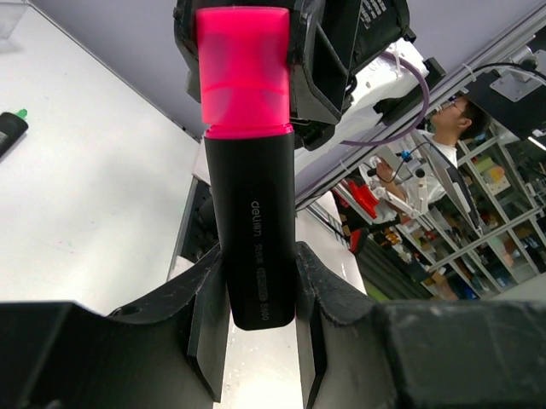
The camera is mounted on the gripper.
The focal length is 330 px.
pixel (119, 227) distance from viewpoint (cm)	42.3
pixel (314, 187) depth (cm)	85.4
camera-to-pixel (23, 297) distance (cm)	29.3
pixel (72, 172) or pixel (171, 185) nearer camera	pixel (72, 172)
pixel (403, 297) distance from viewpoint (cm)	424.9
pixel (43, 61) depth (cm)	49.6
